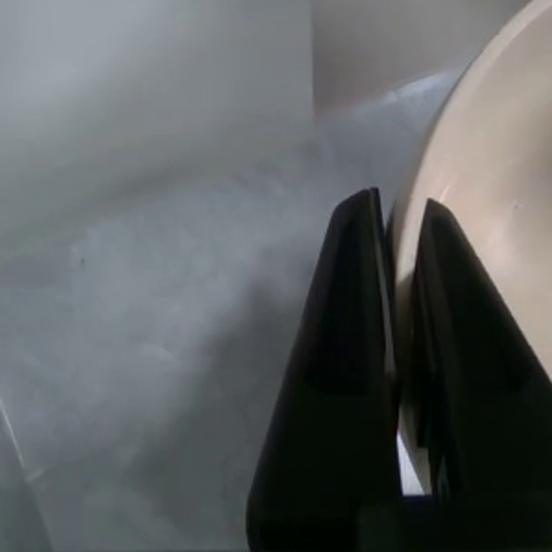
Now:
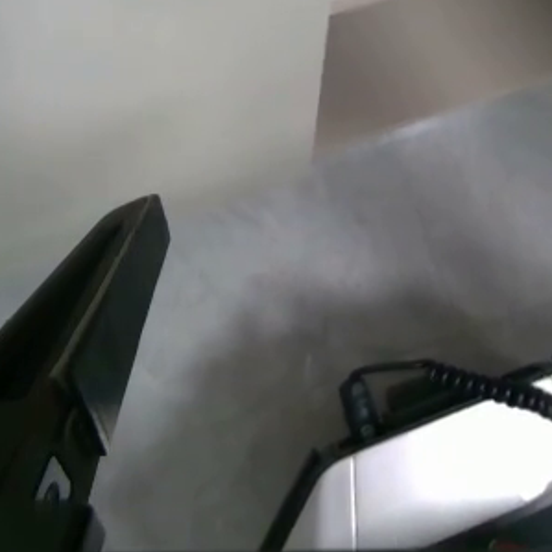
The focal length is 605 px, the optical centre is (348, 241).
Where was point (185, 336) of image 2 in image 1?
[198, 310]
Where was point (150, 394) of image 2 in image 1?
[167, 369]
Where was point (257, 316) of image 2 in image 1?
[270, 287]
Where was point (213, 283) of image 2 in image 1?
[223, 255]
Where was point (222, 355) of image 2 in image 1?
[236, 327]
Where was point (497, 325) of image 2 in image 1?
hidden
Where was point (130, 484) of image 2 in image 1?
[153, 459]
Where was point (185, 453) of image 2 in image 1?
[205, 426]
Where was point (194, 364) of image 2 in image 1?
[209, 338]
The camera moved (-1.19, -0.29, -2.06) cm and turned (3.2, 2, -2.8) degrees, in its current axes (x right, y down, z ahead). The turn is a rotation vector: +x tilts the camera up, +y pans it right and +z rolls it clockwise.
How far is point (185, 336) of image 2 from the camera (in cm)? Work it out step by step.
In image 1: (198, 310)
Lens distortion: small
Corrected for the turn = (198, 310) rotated by (-3.2, -2, 2.8) degrees = (170, 337)
Disparity in x = 170 − 185 = -15 px
Pixels from centre = 170 − 348 = -178 px
Depth = (focal length × move right − pixels from centre × move ahead) / disparity = (605 × (-1.19) − (-178) × (-2.06)) / (-15) = (-719.95 − 366.68) / (-15) = -1086.63 / (-15) = 72.4 cm
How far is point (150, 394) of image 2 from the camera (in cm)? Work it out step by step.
In image 1: (167, 369)
Lens distortion: small
Corrected for the turn = (167, 369) rotated by (-3.2, -2, 2.8) degrees = (134, 397)
Disparity in x = 134 − 150 = -16 px
Pixels from centre = 134 − 348 = -214 px
Depth = (focal length × move right − pixels from centre × move ahead) / disparity = (605 × (-1.19) − (-214) × (-2.06)) / (-16) = (-719.95 − 440.84) / (-16) = -1160.79 / (-16) = 72.5 cm
